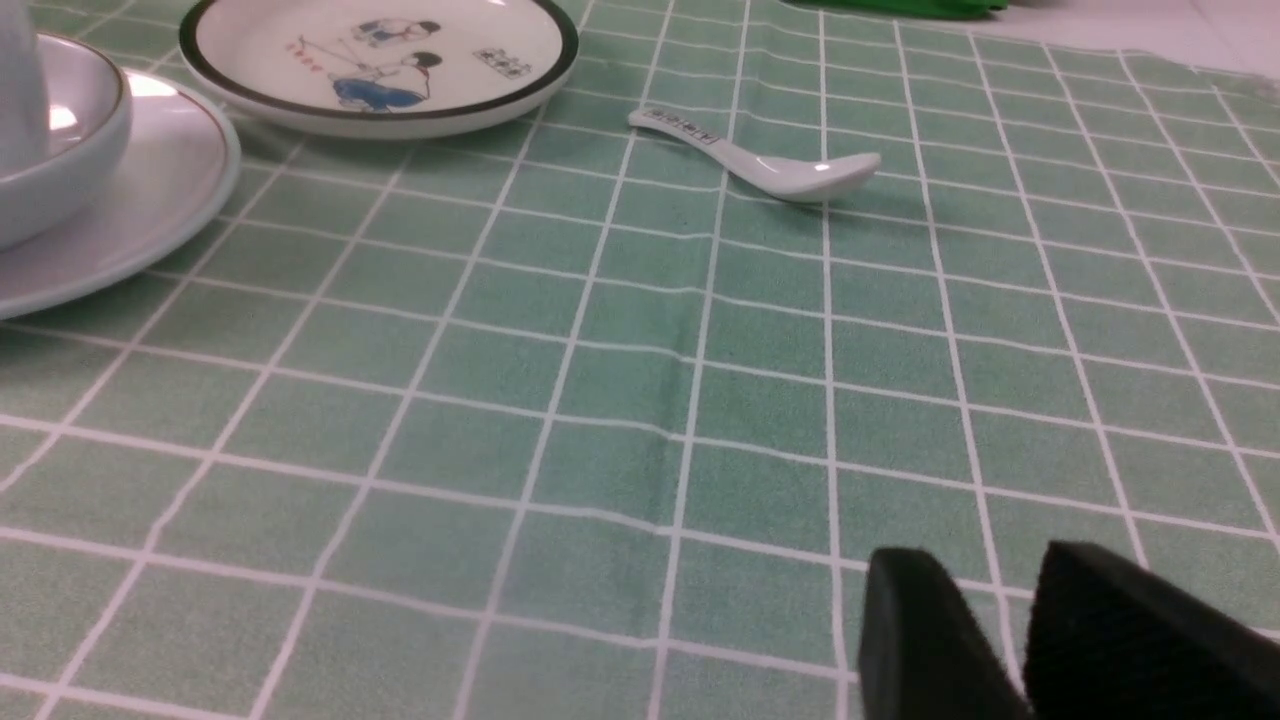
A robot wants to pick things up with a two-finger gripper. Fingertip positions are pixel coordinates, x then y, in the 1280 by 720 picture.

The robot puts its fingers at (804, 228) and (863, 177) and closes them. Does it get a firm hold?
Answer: Yes

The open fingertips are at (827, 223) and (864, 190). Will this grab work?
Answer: Yes

